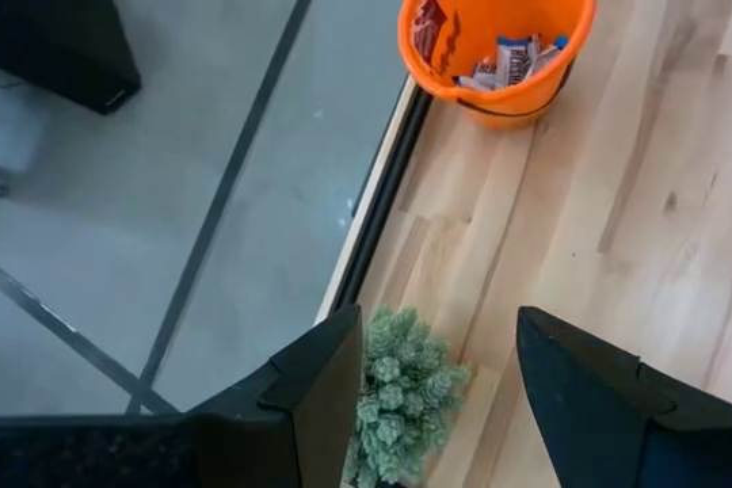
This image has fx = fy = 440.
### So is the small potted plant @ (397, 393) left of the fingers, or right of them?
I'm going with left.

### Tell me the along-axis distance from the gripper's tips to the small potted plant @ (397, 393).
7.5 in or so.

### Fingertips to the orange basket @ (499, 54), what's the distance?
Something like 17.0 in.

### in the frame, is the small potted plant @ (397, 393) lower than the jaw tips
Yes.

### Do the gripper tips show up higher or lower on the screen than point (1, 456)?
The gripper tips are higher in the photo.

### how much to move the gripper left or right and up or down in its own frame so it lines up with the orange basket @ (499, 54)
You'd move 3.7 in right and 3.6 in up.

